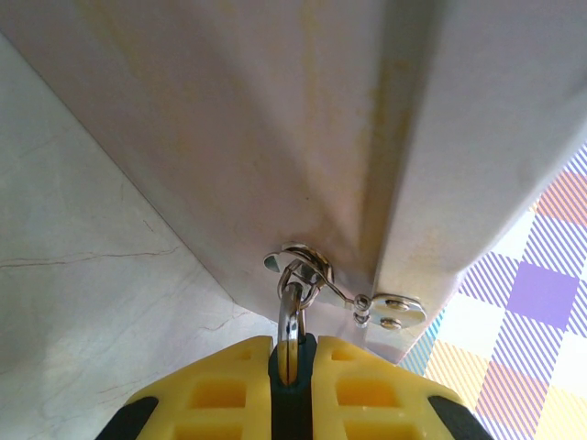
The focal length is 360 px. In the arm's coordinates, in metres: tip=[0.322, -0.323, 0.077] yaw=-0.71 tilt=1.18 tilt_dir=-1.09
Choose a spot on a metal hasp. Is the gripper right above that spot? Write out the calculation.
Metal hasp: pixel (300, 263)
Going straight down, the gripper lands at: (121, 284)
Gap right in the picture ≈ 0.012 m
Gap up in the picture ≈ 0.024 m
Picture right, in the arm's axes = (cos(yaw), sin(yaw)) = (cos(-0.71), sin(-0.71)) = (0.758, -0.652)
Picture up, in the arm's axes = (-sin(yaw), cos(yaw)) = (0.652, 0.758)
Move = gap right × picture right + gap up × picture up = 0.012 × (0.758, -0.652) + 0.024 × (0.652, 0.758) = (0.025, 0.010) m
Target = tip + move = (0.322, -0.323) + (0.025, 0.010) = (0.347, -0.313) m
Length of the move = √(0.025² + 0.010²) = 0.027 m
Lined up (within 0.02 m)? 0.027 ≥ 0.02, so no
